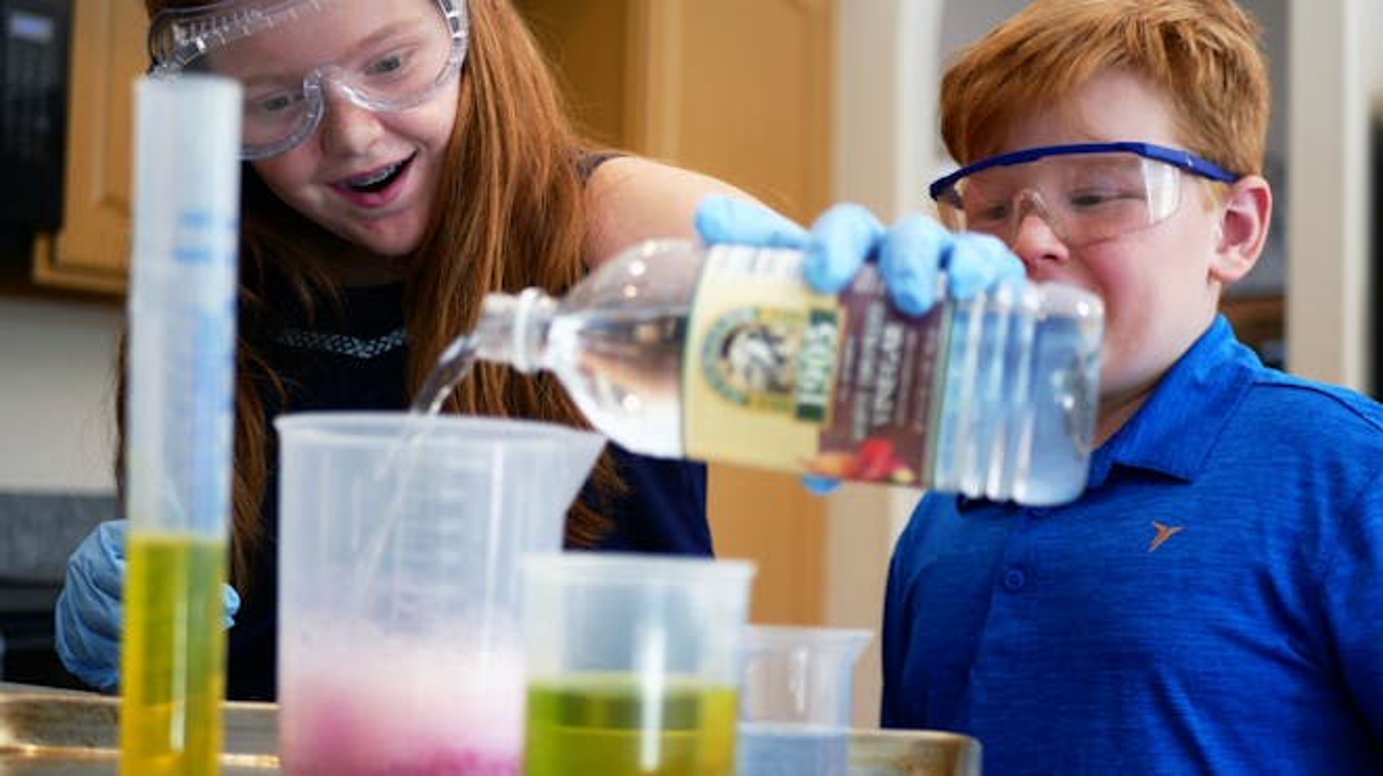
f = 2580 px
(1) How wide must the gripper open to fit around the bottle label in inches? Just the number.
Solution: 3.3
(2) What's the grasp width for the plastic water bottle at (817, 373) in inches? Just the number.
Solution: 2.8
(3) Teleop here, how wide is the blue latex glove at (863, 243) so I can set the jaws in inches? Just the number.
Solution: 4.2
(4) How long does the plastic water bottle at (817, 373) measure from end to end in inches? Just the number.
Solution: 8.1
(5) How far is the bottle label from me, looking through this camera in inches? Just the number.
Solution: 32.3
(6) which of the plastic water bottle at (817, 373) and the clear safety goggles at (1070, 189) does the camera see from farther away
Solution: clear safety goggles
